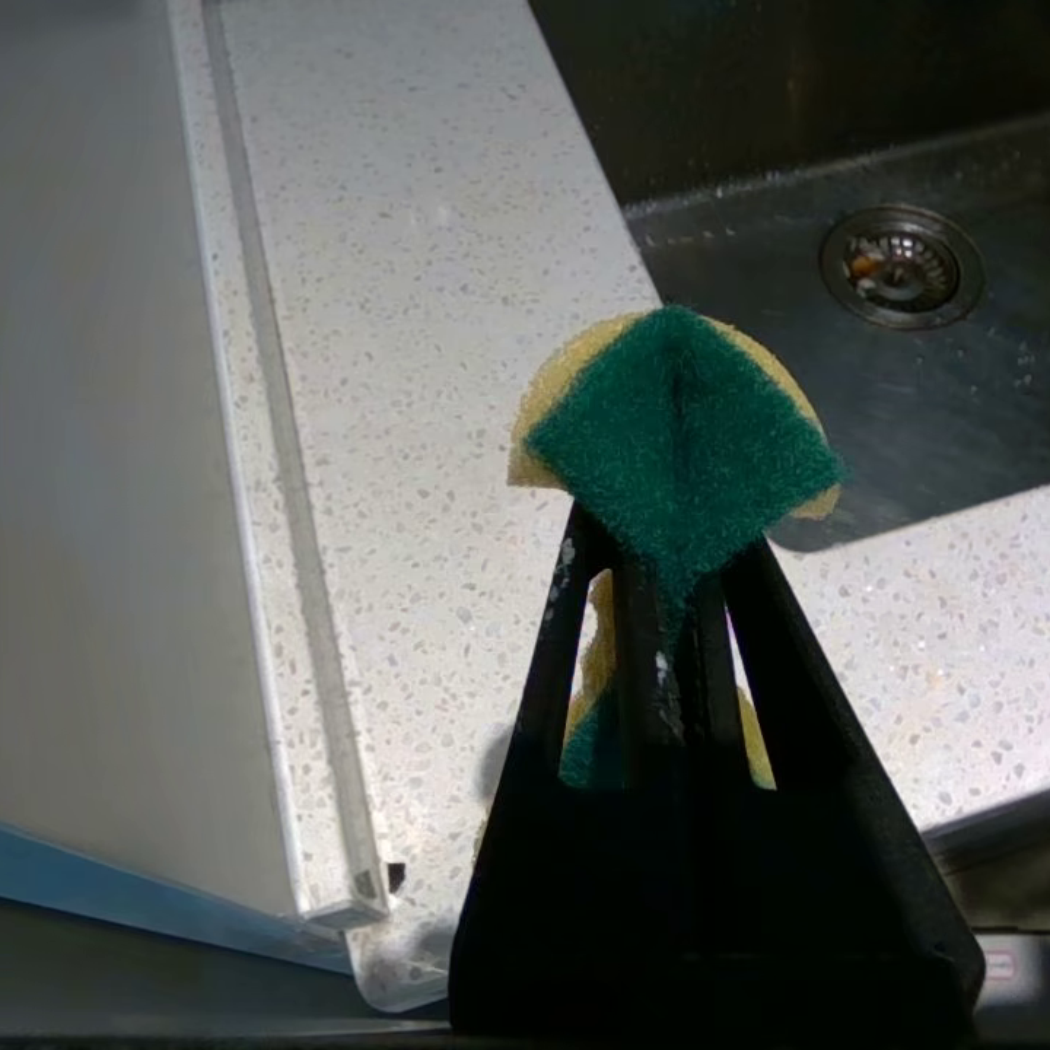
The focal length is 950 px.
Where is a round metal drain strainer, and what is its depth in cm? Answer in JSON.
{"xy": [901, 267], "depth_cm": 69.8}
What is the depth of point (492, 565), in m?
0.334
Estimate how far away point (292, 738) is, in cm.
29.2
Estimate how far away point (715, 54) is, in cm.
63.4
